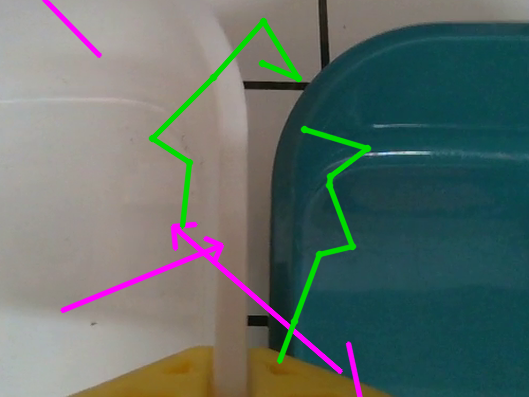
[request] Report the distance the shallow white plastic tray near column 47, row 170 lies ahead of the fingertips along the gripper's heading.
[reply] 92 millimeters
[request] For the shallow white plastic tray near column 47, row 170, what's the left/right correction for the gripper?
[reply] Left: 74 millimeters
